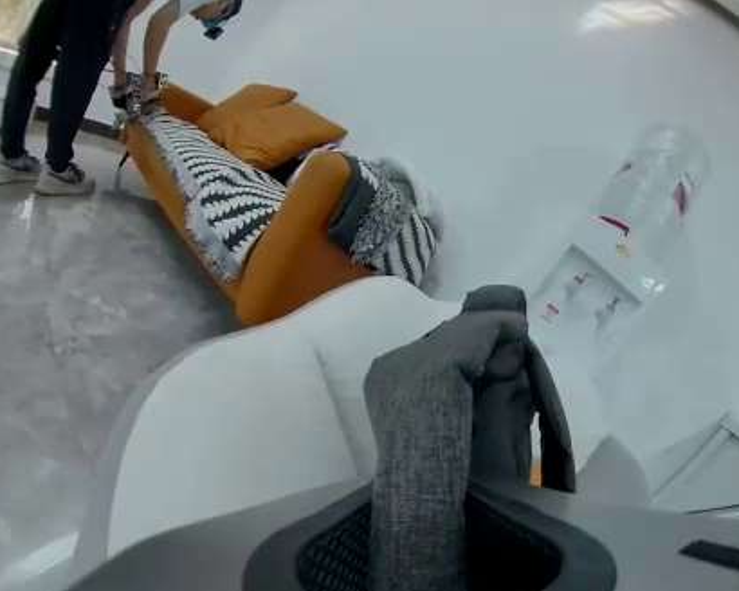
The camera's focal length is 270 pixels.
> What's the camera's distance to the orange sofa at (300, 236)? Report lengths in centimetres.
49.9 cm.
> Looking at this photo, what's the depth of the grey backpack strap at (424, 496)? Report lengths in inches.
2.5 in.
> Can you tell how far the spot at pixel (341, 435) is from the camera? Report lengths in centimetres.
21.3 cm.
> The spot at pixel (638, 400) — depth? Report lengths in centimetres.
64.6 cm.
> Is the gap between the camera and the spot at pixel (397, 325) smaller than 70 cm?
Yes.
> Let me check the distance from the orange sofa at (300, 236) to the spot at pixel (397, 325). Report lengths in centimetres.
28.0 cm.
